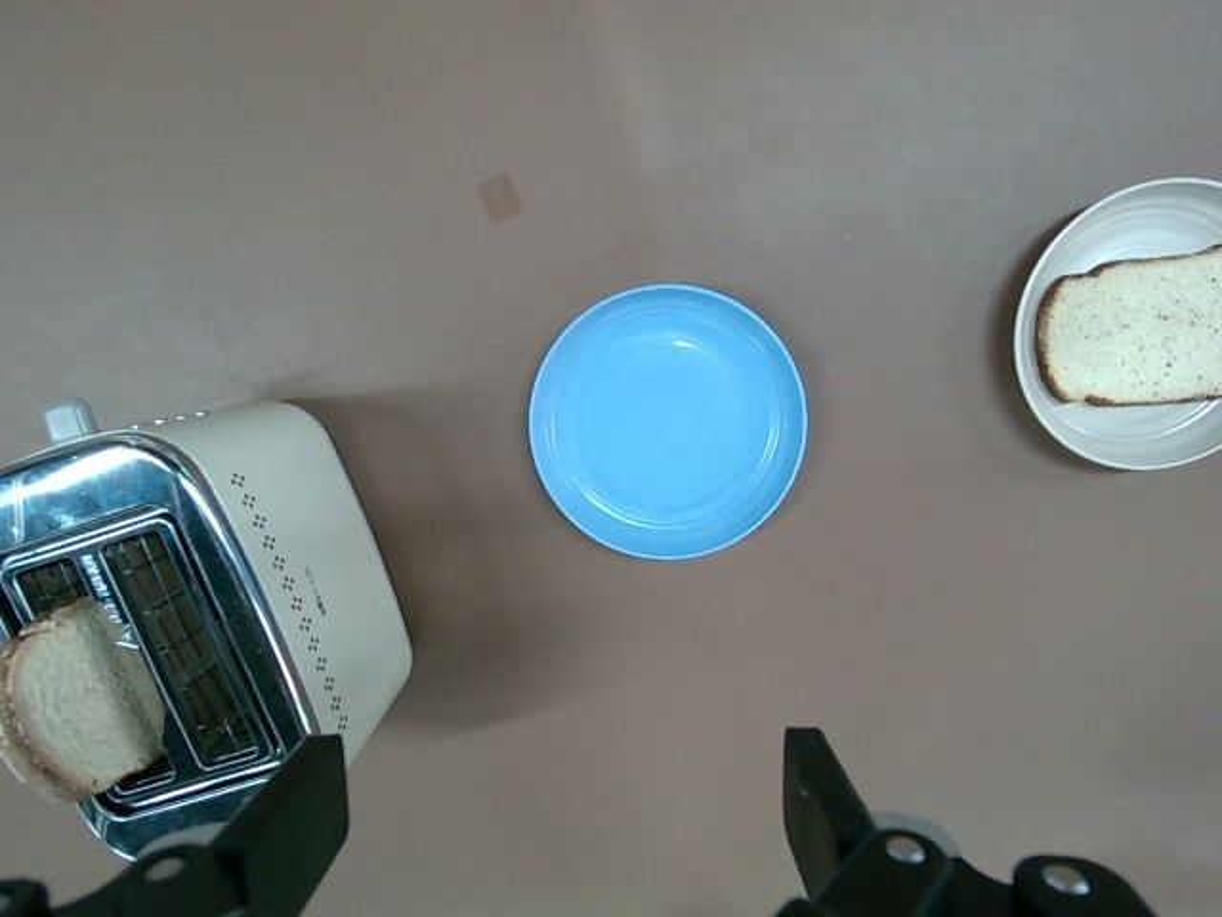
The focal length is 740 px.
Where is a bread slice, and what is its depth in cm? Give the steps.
Position in the image: (1131, 329)
Endpoints: (1129, 260), (1129, 404)
Size in pixels = 404 − 260 = 144 px
Physical size ≈ 9.9 cm
Depth = focal length × physical size ÷ size in pixels = 740 × 9.9 ÷ 144 = 50.9 cm
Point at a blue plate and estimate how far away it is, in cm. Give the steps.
Position in the image: (669, 402)
Endpoints: (529, 422), (806, 422)
Size in pixels = 806 − 529 = 277 px
Physical size ≈ 19.9 cm
Depth = focal length × physical size ÷ size in pixels = 740 × 19.9 ÷ 277 = 53.2 cm
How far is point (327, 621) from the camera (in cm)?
45.4
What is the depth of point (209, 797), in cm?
42.1
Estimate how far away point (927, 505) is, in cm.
55.9
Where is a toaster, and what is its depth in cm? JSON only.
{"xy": [214, 526], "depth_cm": 39.0}
